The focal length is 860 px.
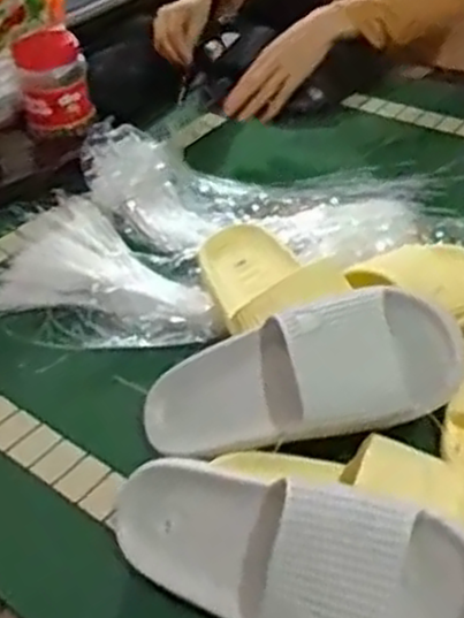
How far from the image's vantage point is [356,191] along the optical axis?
37.65 inches

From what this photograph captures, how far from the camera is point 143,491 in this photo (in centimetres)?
65.8

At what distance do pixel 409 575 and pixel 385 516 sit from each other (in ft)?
0.123

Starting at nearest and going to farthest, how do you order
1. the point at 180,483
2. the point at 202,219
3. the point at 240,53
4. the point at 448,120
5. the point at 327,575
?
the point at 327,575 → the point at 180,483 → the point at 202,219 → the point at 448,120 → the point at 240,53

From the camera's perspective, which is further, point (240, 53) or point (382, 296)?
point (240, 53)

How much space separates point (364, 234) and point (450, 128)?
0.969ft

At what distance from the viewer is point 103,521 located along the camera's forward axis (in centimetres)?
69.6

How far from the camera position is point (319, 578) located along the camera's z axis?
0.552 meters

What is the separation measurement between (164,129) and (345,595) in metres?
0.715

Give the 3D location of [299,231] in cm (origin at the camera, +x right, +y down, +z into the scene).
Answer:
(6.9, -7.9, 88.1)

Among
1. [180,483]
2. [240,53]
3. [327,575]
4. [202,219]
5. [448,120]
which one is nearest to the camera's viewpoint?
[327,575]

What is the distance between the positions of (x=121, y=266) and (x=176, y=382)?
19.8cm

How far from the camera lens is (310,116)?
3.752 feet

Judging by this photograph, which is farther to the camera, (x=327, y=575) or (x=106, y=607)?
(x=106, y=607)

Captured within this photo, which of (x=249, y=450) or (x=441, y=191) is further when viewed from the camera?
(x=441, y=191)

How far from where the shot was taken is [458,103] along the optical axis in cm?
121.6

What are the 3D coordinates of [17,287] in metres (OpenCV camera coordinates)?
(-0.213, -0.025, 0.904)

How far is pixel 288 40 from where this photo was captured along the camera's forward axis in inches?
41.36

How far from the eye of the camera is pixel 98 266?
0.900m

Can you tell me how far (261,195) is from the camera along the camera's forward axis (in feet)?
3.167

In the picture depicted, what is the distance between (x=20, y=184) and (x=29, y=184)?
11 millimetres

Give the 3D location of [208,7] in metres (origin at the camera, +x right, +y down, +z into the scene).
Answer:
(-0.035, -0.431, 1.201)

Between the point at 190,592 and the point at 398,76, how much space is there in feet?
2.677
